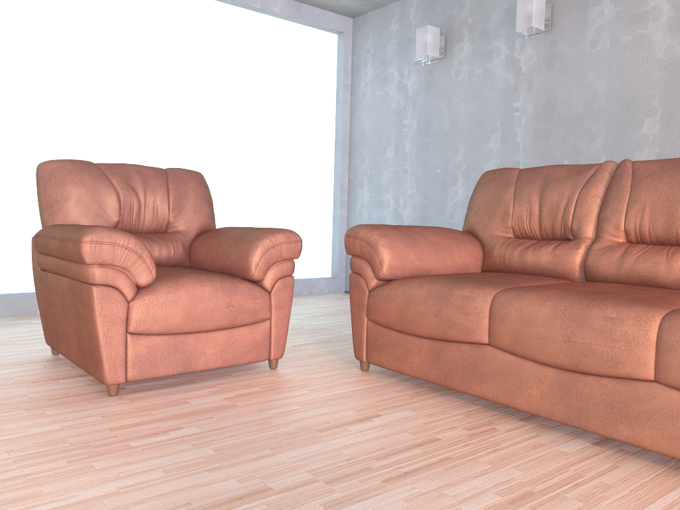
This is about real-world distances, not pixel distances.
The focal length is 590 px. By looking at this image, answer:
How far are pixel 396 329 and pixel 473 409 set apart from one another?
0.46m

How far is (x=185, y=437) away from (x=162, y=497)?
383 mm

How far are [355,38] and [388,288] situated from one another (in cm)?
349

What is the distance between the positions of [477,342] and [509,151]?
2273 mm

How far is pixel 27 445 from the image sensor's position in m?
1.69

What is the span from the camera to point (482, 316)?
6.81 ft

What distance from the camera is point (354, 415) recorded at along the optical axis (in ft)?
6.66

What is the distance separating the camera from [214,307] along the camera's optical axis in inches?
92.6

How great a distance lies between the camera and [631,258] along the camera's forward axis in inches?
88.9

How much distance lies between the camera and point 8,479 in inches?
58.2

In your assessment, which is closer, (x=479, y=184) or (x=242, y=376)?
(x=242, y=376)

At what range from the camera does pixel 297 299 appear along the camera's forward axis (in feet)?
16.1

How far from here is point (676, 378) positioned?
62.1 inches

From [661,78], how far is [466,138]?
1361 mm

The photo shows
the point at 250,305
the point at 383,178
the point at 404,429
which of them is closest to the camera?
the point at 404,429

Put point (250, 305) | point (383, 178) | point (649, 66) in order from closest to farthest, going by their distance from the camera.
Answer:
point (250, 305), point (649, 66), point (383, 178)

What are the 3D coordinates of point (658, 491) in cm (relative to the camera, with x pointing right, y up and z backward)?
(82, -61, -151)

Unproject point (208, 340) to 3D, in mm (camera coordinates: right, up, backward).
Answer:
(-528, -344, -2373)

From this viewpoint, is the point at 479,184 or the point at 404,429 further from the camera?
the point at 479,184

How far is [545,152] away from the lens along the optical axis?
3.81 metres

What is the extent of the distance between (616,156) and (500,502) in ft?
8.68

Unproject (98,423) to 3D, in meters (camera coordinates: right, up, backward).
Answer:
(-0.77, -0.54, -1.88)

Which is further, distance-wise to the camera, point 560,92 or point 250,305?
point 560,92
